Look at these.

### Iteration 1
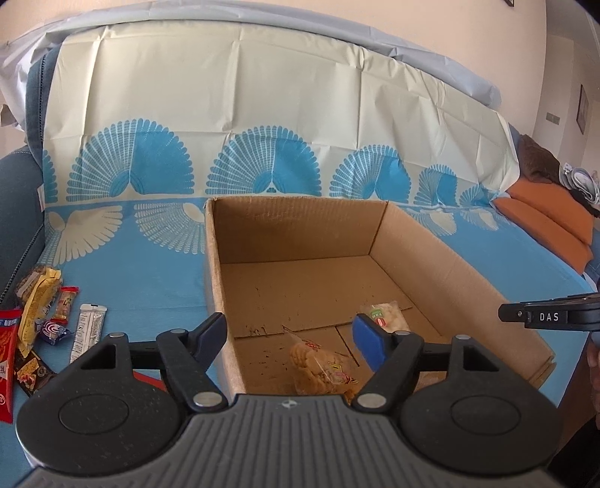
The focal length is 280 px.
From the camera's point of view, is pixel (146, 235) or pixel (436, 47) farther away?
pixel (436, 47)

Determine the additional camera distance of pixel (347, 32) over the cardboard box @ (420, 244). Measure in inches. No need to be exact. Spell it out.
eight inches


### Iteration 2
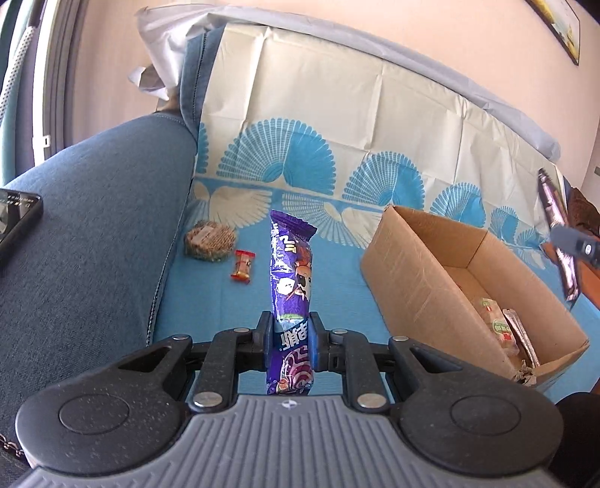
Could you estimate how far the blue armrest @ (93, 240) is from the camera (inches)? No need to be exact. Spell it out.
six inches

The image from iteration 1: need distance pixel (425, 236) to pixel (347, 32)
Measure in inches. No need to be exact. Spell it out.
twenty-three inches

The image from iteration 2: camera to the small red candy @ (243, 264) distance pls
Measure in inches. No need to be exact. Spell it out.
sixteen inches

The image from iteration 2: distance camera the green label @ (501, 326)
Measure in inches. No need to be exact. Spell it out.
thirteen inches

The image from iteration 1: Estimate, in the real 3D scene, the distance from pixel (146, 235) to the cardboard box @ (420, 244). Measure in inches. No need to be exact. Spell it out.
eighteen inches

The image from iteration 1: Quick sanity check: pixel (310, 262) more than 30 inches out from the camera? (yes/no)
no

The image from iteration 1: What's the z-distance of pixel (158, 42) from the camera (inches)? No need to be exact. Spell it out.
sixteen inches

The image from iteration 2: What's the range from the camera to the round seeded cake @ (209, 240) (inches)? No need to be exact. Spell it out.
sixteen inches

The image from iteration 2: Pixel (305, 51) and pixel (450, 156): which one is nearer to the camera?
pixel (305, 51)

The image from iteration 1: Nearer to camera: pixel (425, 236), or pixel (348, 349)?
pixel (348, 349)

